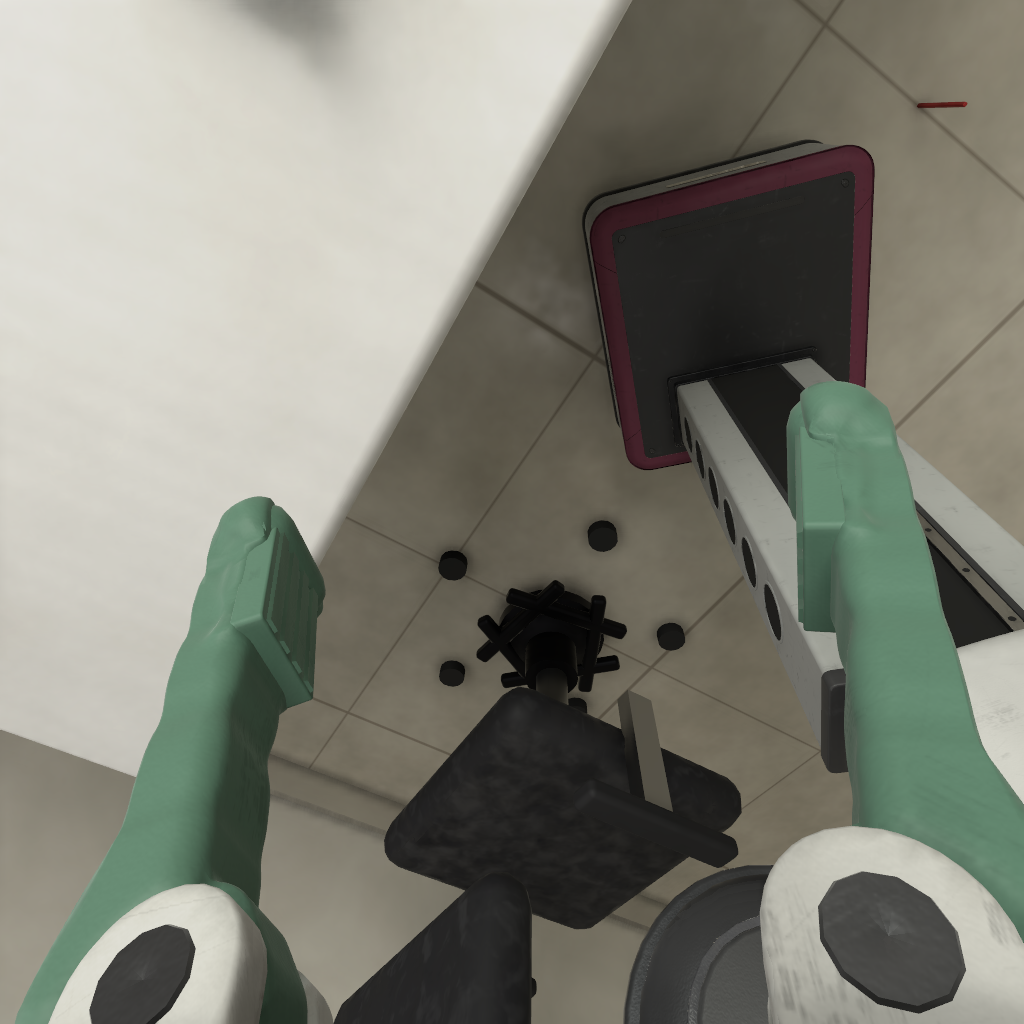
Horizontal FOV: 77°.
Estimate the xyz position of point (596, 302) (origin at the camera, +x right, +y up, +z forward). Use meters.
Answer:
(0.145, 0.361, 1.100)

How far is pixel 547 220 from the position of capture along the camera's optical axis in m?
1.112

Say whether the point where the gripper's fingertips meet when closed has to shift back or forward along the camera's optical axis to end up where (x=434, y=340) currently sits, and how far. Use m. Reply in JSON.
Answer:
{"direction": "forward", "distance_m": 0.328}

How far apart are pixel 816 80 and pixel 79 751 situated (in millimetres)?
1372

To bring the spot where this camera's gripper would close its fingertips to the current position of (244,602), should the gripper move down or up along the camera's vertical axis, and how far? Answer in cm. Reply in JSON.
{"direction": "down", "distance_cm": 1.8}

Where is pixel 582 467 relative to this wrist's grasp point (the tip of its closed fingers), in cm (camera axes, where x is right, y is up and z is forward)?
(14.6, 9.2, 122.8)

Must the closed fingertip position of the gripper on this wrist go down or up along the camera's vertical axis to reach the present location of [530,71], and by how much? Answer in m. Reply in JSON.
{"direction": "up", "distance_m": 0.255}

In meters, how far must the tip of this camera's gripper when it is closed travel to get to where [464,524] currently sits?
1.319

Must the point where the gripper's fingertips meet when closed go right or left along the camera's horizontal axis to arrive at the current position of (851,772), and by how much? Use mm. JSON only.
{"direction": "right", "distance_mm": 35}

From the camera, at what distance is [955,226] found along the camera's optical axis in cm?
109.6

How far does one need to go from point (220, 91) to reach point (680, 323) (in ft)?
2.353

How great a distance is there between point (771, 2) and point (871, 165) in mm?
324

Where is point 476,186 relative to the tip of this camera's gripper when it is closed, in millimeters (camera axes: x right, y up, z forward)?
(-27, 205, 271)

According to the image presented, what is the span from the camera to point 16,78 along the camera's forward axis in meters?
0.385

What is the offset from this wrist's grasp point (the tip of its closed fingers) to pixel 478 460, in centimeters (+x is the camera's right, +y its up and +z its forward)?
(-7.6, 10.7, 122.7)

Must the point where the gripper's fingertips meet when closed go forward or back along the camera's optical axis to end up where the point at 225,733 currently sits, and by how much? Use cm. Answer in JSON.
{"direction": "back", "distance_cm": 4.6}

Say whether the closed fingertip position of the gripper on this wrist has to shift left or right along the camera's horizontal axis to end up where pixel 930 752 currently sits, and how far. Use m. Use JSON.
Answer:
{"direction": "right", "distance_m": 0.035}

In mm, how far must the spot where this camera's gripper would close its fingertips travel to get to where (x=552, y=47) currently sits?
353

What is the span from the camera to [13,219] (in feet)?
1.399

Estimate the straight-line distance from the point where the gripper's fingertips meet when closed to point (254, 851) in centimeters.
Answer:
7.9
